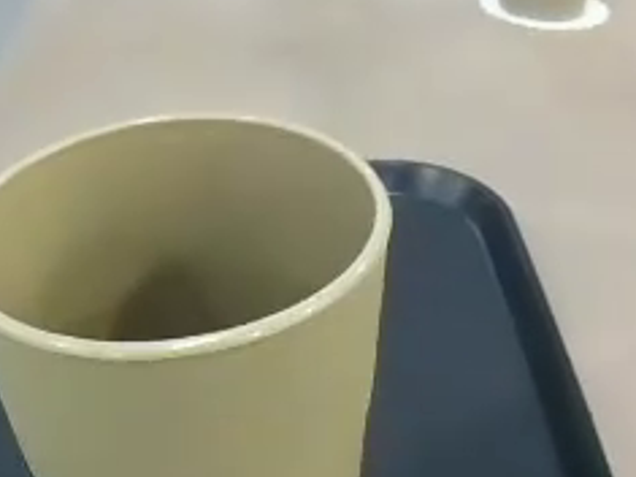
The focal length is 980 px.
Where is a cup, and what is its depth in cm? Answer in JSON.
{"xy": [169, 283], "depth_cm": 24.3}
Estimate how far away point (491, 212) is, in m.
0.441
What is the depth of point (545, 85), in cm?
57.1
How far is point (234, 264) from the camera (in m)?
0.239
